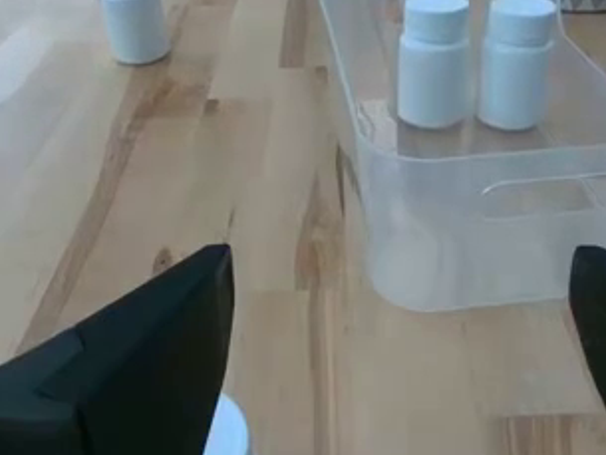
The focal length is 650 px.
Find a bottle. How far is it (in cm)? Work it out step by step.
Position in the image: (432, 88)
Edges: (398, 60), (467, 60)
Apparent size = 467 - 398 = 69 px
Actual size: about 4.1 cm
Depth = focal length * actual size / apparent size = 650 * 4.1 / 69 = 38.6 cm
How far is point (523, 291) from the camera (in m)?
0.285
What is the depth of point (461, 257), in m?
0.268
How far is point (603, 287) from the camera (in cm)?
9.5
